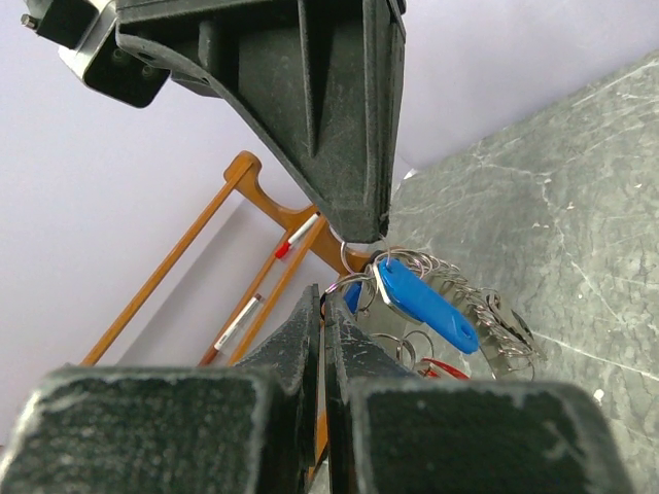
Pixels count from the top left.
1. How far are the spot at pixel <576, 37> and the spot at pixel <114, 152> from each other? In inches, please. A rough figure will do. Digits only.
28
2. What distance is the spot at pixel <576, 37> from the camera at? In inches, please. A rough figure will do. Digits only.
23
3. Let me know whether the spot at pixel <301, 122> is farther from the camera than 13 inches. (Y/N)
N
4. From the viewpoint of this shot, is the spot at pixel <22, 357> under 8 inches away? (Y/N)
N
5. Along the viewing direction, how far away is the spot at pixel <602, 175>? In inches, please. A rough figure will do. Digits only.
18
